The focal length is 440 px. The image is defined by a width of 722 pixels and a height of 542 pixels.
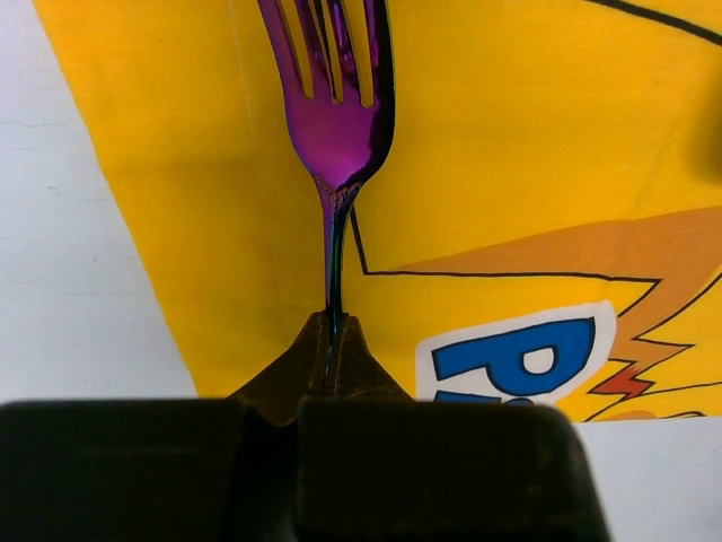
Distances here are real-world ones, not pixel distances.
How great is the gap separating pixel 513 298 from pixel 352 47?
10.4 cm

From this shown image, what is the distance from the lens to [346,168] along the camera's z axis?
0.116m

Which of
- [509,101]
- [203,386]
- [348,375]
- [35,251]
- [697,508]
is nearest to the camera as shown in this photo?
[348,375]

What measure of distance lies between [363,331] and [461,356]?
0.148 feet

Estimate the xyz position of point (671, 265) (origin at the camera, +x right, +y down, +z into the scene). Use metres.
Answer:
(0.111, -0.003, 0.153)

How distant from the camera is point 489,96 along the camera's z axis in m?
0.112

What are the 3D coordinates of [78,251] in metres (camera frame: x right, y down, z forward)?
(-0.091, -0.008, 0.145)

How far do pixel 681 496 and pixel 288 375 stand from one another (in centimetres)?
34.0

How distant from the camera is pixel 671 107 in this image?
4.50 inches

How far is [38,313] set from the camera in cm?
16.5

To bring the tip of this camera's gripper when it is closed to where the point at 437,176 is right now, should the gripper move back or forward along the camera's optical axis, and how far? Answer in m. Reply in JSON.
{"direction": "back", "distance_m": 0.022}

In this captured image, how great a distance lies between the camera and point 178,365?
188mm

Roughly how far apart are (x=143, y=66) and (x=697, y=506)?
417 mm

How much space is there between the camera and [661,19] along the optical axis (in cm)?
10.1

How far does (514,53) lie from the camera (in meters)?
0.105

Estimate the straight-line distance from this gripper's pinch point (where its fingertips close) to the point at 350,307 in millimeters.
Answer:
15

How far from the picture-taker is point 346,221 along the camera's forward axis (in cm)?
12.9

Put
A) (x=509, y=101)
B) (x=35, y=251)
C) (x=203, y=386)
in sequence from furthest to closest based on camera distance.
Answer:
(x=203, y=386)
(x=35, y=251)
(x=509, y=101)

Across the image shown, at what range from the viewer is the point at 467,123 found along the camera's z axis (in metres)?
0.116

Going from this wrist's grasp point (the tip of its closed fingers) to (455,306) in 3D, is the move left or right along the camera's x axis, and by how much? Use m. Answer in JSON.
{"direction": "right", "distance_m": 0.043}

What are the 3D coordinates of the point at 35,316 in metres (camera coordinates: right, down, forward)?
(-0.121, 0.016, 0.167)

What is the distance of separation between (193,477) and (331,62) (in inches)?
3.84

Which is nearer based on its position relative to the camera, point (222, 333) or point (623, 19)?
point (623, 19)

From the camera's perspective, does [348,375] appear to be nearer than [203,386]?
Yes

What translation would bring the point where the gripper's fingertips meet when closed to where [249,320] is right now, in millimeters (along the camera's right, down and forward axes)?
(-33, 0, 17)

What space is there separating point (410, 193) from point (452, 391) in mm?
109
